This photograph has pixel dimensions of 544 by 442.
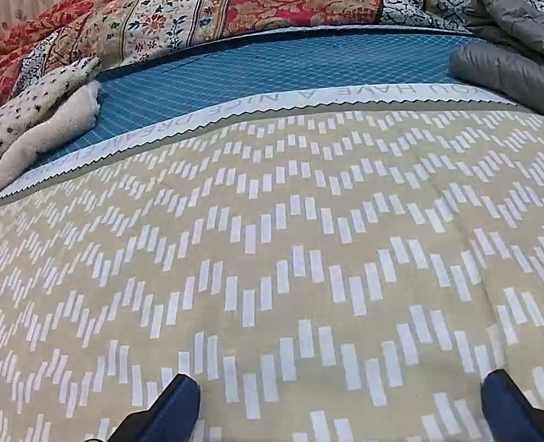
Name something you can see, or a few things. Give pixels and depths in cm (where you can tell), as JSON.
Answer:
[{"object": "blue quilted bed sheet", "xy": [280, 68], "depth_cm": 34.9}, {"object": "white zigzag-edged band", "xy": [313, 98]}]

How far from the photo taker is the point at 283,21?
17.84 inches

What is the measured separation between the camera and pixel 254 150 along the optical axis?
0.210 m

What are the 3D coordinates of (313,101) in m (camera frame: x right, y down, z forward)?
(0.029, -0.096, 0.259)

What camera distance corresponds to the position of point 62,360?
0.126 meters

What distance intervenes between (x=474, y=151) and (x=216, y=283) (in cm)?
16.4

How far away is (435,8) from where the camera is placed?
435 mm

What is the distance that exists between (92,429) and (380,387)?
0.107m

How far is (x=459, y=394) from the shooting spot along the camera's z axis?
0.269ft

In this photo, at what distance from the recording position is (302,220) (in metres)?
0.152

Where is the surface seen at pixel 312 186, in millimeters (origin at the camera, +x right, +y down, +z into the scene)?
(20, -17, 170)

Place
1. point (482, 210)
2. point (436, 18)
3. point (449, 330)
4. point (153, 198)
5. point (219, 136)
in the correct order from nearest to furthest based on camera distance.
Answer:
point (449, 330) → point (482, 210) → point (153, 198) → point (219, 136) → point (436, 18)

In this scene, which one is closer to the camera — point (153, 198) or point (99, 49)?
point (153, 198)

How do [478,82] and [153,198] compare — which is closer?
[153,198]

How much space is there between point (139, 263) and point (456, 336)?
14.3cm

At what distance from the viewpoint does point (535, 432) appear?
0.049 m

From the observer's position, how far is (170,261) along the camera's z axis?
15.3 centimetres

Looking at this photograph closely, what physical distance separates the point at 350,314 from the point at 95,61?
467 millimetres
